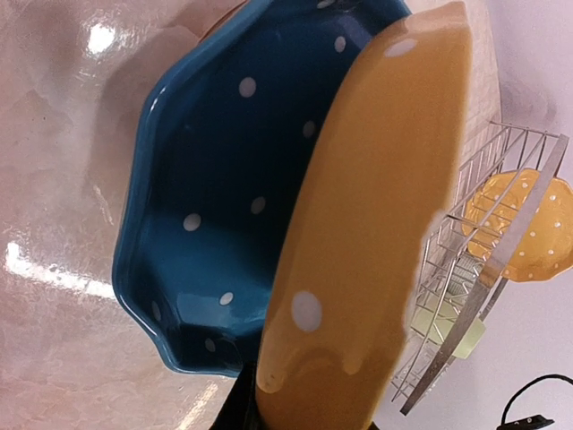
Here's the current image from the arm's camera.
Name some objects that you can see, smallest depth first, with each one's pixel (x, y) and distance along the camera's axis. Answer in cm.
- yellow polka dot plate: [383, 165], 5.5 cm
- blue polka dot bowl: [226, 139], 10.6 cm
- yellow polka dot plate: [545, 251], 35.0 cm

